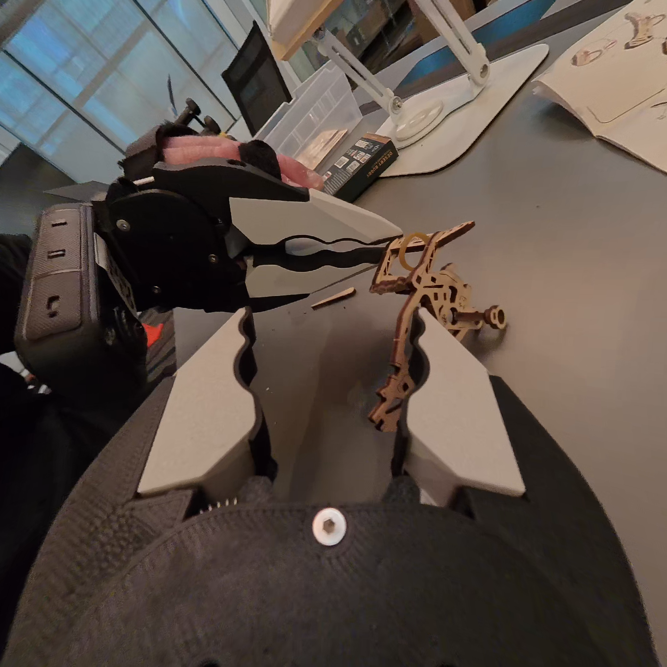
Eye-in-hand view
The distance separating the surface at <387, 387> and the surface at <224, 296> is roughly 11.7 cm.
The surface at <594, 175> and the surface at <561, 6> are 30.2 cm apart.
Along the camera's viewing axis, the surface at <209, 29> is 390.8 cm out.
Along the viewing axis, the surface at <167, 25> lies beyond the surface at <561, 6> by 340.9 cm.
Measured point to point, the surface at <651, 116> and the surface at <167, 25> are 582.3 cm apart.
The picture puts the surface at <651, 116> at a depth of 16.3 cm.
